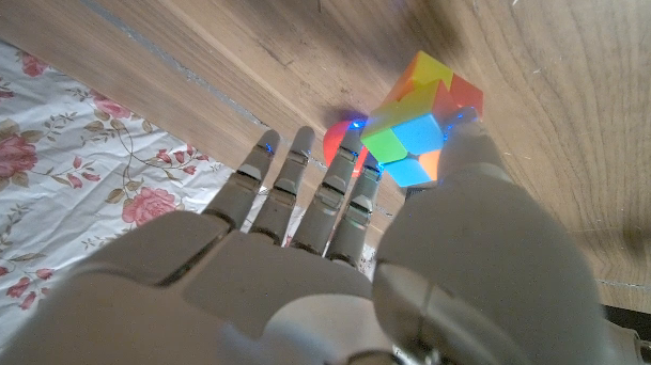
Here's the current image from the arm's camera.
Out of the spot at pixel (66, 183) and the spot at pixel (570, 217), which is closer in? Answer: spot at pixel (570, 217)
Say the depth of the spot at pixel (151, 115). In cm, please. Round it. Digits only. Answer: 44
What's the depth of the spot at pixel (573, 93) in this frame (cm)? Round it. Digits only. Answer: 17
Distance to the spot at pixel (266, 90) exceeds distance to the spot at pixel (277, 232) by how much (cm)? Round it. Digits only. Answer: 16
